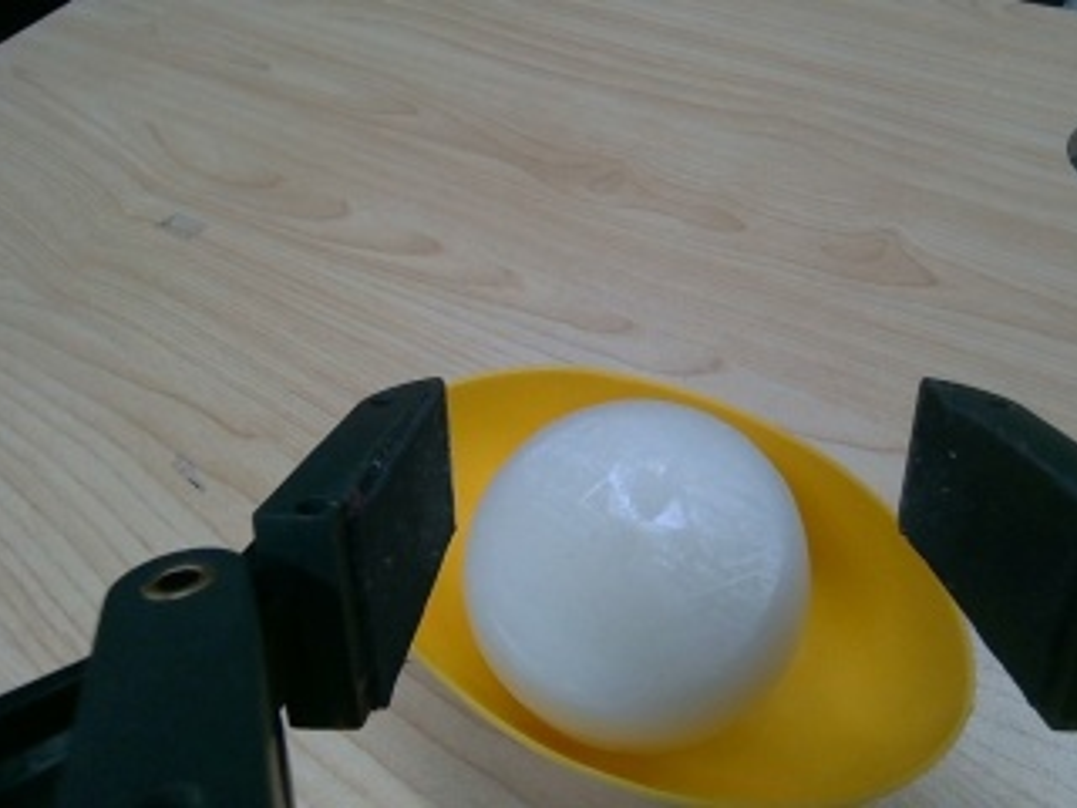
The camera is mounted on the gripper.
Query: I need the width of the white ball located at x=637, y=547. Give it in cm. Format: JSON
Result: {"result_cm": 6.3}
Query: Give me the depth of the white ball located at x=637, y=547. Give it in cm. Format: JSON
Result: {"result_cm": 12.9}
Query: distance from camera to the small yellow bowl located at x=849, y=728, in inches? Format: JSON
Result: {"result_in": 5.2}
